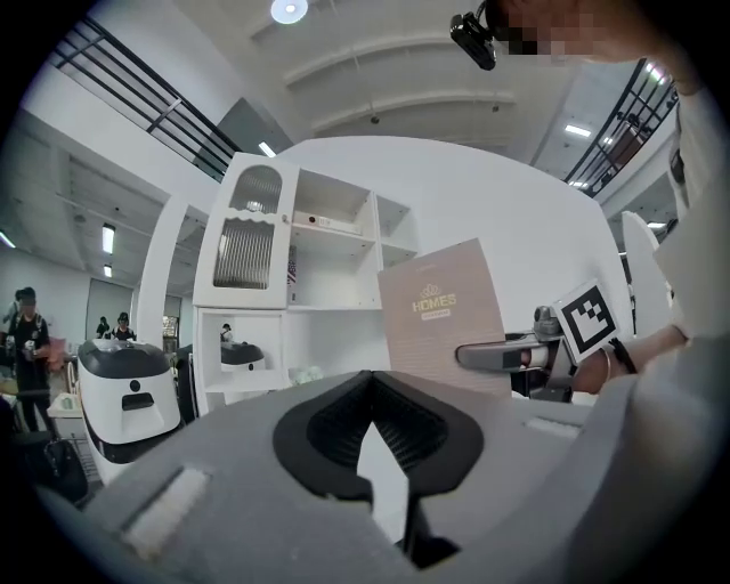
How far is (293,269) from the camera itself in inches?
25.81

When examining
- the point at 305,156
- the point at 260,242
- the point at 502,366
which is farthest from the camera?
the point at 305,156

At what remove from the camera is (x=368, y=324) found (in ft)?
3.83

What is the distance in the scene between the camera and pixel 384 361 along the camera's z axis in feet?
3.55

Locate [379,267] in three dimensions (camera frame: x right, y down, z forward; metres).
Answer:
(0.058, -0.103, 0.788)

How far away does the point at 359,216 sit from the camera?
37.63 inches

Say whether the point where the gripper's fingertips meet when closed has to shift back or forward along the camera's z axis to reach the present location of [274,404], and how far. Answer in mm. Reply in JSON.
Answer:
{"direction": "back", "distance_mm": 43}

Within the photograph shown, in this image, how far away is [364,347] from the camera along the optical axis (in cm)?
115.0

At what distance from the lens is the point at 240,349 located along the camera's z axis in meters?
1.02

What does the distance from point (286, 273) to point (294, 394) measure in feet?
1.79

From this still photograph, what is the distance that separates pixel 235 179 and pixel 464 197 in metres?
1.18

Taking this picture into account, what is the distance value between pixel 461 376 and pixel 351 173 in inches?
64.49

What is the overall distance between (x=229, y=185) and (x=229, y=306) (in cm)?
45.9

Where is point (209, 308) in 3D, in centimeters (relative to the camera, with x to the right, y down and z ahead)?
(-48.1, 5.8, 41.8)

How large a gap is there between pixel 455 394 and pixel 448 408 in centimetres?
1.5

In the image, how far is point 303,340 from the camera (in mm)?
1325

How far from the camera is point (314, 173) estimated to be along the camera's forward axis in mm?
712

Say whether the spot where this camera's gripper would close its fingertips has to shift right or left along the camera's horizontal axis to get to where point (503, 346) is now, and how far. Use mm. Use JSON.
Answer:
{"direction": "right", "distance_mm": 150}

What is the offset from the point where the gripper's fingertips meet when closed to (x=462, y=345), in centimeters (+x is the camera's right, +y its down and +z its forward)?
(11.9, 2.0, 9.6)

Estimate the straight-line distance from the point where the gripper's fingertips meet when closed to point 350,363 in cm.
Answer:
115.7

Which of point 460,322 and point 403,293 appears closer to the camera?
point 460,322

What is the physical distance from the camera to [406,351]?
256 mm

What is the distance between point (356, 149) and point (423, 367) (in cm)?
201.1

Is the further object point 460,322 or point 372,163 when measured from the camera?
point 372,163

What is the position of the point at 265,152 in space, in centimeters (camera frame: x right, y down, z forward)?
(-215.8, -293.2, 276.7)

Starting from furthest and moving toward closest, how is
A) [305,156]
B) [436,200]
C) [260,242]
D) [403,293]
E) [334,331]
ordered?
[305,156], [334,331], [436,200], [260,242], [403,293]

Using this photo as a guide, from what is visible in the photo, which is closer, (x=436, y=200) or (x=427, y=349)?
(x=427, y=349)
